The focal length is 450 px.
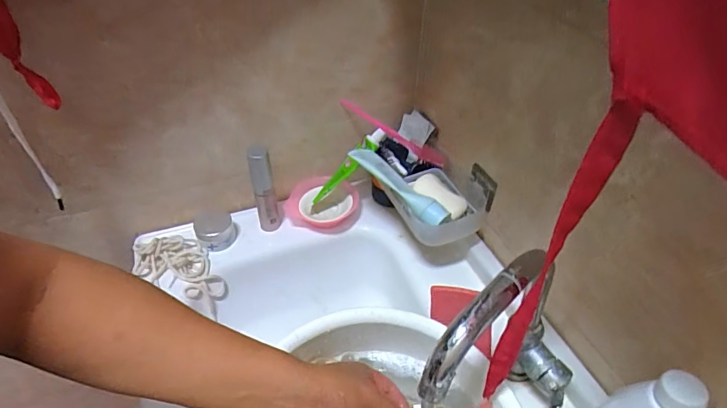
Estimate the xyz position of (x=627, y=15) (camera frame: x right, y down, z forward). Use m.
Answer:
(0.131, -0.094, 0.222)

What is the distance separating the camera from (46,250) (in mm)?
335

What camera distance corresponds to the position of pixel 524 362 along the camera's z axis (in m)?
0.506

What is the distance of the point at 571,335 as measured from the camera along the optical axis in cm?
54.5

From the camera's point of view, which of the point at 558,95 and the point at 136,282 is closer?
the point at 136,282

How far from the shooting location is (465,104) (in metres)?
0.638

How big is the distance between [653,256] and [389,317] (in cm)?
28.4

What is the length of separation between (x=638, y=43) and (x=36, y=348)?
0.427m

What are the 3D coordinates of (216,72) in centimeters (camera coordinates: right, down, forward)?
(-20.0, -17.9, 60.4)

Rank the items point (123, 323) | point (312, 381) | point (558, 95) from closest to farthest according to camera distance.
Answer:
1. point (123, 323)
2. point (312, 381)
3. point (558, 95)

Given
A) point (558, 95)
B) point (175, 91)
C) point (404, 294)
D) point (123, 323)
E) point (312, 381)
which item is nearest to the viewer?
point (123, 323)

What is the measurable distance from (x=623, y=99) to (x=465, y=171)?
0.424 meters

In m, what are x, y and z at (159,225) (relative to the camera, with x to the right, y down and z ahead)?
(-0.332, 0.034, 0.725)

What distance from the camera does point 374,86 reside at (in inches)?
28.21

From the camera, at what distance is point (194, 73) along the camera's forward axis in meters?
0.595

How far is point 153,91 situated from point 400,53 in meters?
0.368

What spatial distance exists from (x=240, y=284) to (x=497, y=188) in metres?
0.409

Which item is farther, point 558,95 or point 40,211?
point 40,211

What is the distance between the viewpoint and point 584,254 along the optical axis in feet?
1.658

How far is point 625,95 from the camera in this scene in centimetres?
23.9

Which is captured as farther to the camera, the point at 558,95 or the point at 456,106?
the point at 456,106

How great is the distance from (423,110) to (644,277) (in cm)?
41.4

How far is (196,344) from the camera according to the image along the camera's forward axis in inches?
14.18
